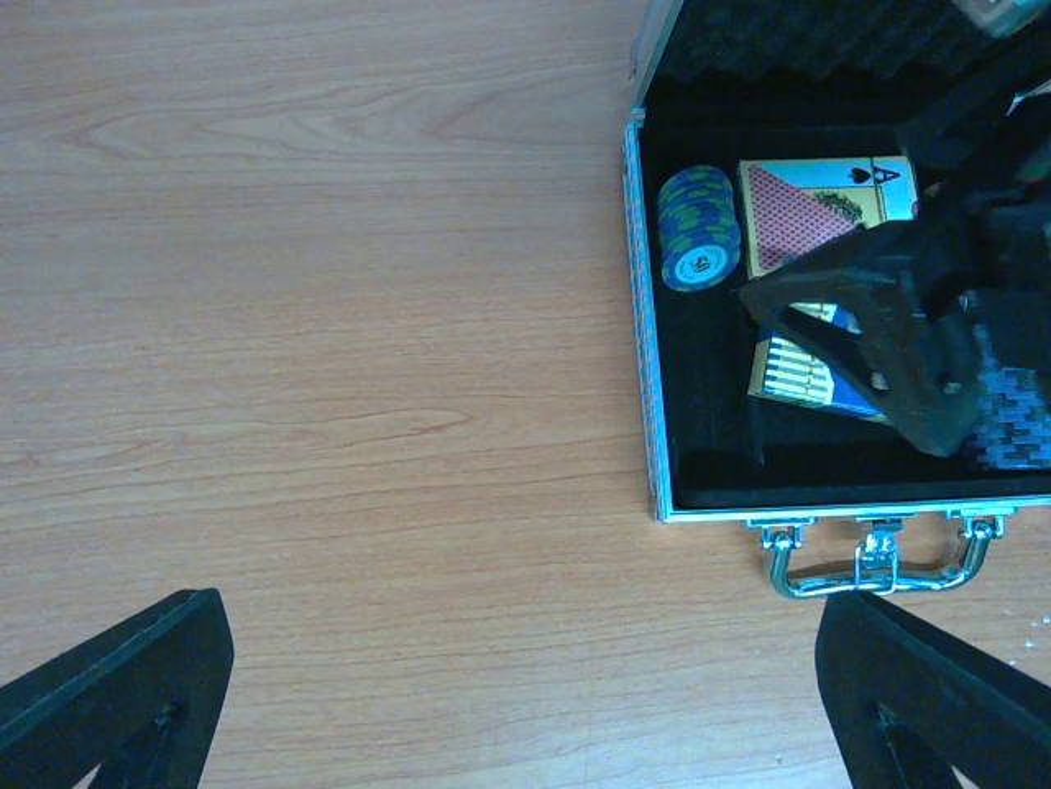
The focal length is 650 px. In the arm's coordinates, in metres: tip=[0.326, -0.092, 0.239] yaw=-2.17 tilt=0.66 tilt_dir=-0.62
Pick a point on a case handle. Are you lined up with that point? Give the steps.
Case handle: at (877, 574)
Going straight down, the gripper lands at: (515, 572)
Gap right in the picture: about 0.175 m
Gap up in the picture: about -0.001 m
Picture right, in the arm's axes = (cos(yaw), sin(yaw)) = (cos(-2.17), sin(-2.17)) = (-0.564, -0.826)
Picture up, in the arm's axes = (-sin(yaw), cos(yaw)) = (0.826, -0.564)
Move = gap right * picture right + gap up * picture up = 0.175 * (-0.564, -0.826) + (-0.001) * (0.826, -0.564) = (-0.100, -0.144) m
Goal = tip + move = (0.326, -0.092) + (-0.100, -0.144) = (0.226, -0.236) m
Distance to move = sqrt((-0.100)^2 + (-0.144)^2) = 0.175 m
Lined up (within 0.02 m)? 0.175 >= 0.02, so no
